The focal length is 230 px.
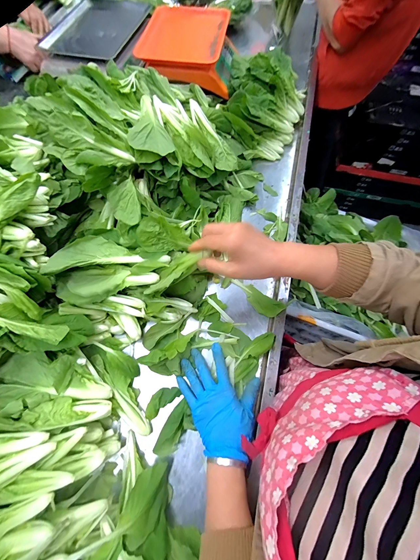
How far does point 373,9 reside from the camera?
0.529 meters

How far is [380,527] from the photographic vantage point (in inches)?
6.50

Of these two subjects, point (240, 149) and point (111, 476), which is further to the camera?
point (240, 149)

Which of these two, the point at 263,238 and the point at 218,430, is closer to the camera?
the point at 263,238

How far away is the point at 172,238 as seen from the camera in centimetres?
42.3

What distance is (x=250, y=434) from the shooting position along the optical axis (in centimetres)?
35.1

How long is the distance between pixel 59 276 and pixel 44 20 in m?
0.969

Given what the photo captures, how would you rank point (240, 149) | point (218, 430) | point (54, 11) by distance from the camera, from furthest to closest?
point (54, 11) → point (240, 149) → point (218, 430)

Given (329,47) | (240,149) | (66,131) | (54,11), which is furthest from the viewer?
(54,11)

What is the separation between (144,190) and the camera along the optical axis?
0.469 metres

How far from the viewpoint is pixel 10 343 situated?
31.7 cm

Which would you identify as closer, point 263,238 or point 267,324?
point 263,238

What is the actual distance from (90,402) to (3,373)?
13.3 cm

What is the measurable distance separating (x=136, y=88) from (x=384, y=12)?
636mm

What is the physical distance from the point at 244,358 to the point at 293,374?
85 mm

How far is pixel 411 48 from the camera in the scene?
0.872 metres

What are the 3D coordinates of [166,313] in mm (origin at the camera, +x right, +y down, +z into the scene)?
(-81, 61, 437)

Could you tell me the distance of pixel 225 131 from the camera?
559 millimetres

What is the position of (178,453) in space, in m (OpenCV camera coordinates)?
(-0.051, 0.280, 0.388)

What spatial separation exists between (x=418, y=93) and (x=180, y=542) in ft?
5.025

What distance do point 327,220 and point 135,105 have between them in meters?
0.605

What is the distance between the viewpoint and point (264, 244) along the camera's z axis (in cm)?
30.7

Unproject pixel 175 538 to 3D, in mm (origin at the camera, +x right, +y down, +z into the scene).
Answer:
(-49, 357, 336)
